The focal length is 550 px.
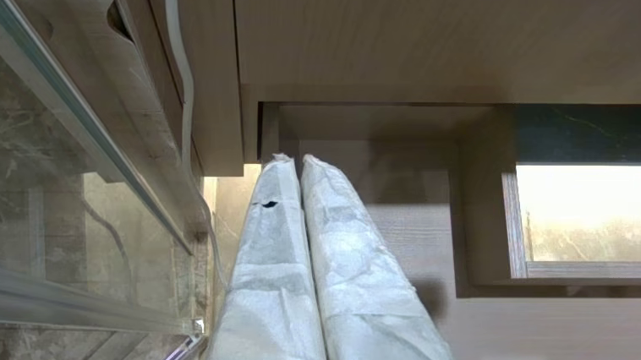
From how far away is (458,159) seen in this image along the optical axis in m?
0.72

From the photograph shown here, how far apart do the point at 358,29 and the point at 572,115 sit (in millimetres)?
484

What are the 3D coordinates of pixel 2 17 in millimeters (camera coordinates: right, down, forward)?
(-134, -68, 216)

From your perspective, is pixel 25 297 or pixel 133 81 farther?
pixel 133 81

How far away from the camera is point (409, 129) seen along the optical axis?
67.8 centimetres

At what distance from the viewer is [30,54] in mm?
243

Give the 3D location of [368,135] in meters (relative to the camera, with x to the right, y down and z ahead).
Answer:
(0.052, -0.053, 0.692)

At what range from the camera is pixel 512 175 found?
2.006 ft

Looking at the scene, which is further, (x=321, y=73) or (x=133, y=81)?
(x=321, y=73)

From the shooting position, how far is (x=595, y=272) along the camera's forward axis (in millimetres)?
606

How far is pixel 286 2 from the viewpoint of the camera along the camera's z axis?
36.7 centimetres

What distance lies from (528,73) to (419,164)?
24.3 centimetres

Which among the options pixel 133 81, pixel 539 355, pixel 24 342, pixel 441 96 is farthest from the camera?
pixel 24 342

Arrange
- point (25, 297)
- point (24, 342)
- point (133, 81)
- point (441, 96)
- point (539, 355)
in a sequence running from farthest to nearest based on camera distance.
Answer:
point (24, 342), point (539, 355), point (441, 96), point (133, 81), point (25, 297)

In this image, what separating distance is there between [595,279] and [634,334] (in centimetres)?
16.3

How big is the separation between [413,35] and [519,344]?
0.44m

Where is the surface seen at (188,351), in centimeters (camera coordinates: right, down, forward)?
(-20.5, 26.0, 80.1)

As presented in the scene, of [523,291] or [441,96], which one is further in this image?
[523,291]

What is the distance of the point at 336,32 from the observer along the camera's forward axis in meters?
0.41

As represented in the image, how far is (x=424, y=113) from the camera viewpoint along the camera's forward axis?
0.63 m

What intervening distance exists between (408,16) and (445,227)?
1.206 feet

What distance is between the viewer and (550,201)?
2.415 ft

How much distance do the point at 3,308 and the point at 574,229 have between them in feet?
2.21
